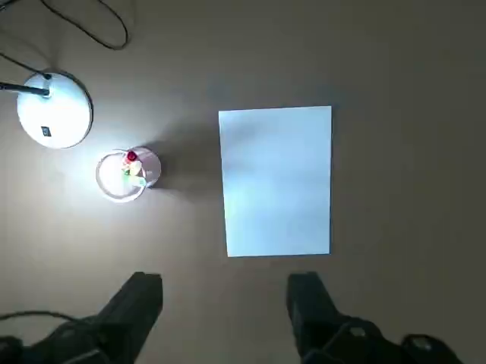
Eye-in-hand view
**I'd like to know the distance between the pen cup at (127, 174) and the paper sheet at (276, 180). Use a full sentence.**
The Euclidean distance from the pen cup at (127, 174) to the paper sheet at (276, 180) measures 274 millimeters.

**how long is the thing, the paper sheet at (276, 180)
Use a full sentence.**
Based on the photo, the length of the paper sheet at (276, 180) is estimated at 297 millimeters.

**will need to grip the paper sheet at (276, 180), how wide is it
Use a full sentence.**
To fit around the paper sheet at (276, 180), the fingers should spread 212 millimeters.

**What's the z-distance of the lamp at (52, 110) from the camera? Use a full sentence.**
The lamp at (52, 110) appears at a camera distance of 531 millimeters.

